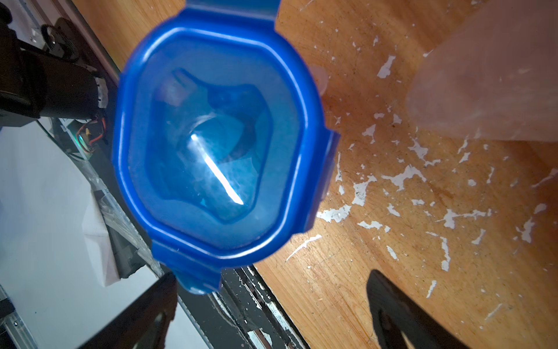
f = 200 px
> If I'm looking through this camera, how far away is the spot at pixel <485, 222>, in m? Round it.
0.17 metres
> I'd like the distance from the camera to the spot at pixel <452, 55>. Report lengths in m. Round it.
0.16 metres
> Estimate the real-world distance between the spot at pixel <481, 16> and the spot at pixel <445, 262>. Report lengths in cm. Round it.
20 centimetres
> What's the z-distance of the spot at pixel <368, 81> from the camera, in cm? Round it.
18 centimetres
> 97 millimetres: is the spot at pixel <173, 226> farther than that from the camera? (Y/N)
N
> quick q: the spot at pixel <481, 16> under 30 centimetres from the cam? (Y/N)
Y
